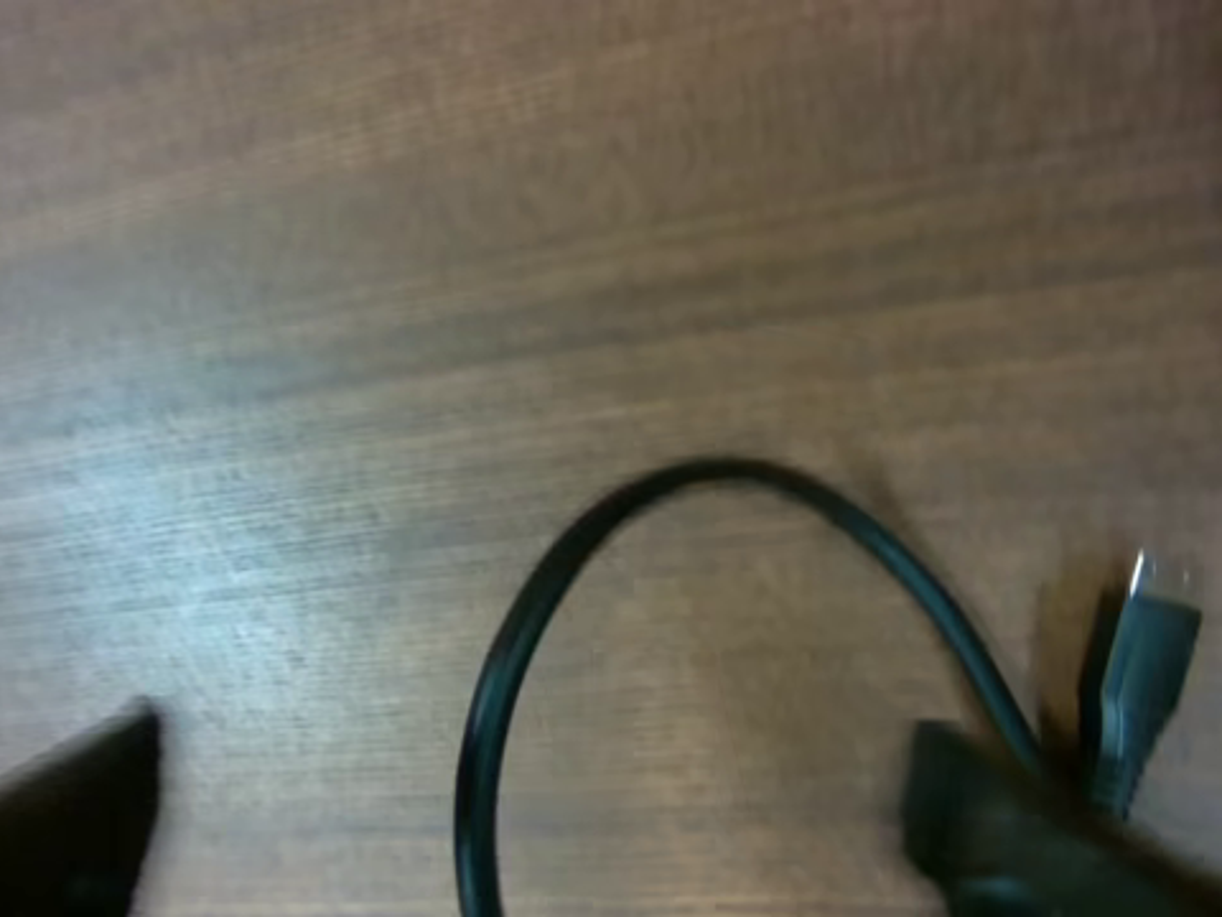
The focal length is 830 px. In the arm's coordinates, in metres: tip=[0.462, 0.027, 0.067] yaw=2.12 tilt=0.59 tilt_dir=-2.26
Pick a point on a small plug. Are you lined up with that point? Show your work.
Small plug: at (1144, 638)
Where the gripper would land: (625, 674)
Error right in the image ≈ 0.094 m
Error up in the image ≈ 0.009 m
Image right, in the arm's axes = (cos(yaw), sin(yaw)) = (cos(2.12), sin(2.12)) = (-0.522, 0.853)
Image up, in the arm's axes = (-sin(yaw), cos(yaw)) = (-0.853, -0.522)
Move = error right × image right + error up × image up = 0.094 × (-0.522, 0.853) + 0.009 × (-0.853, -0.522) = (-0.057, 0.075) m
New position = tip + move = (0.462, 0.027) + (-0.057, 0.075) = (0.405, 0.102) m
Length of the move = √((-0.057)² + 0.075²) = 0.094 m
Lined up (within 0.02 m)? 0.094 ≥ 0.02, so no
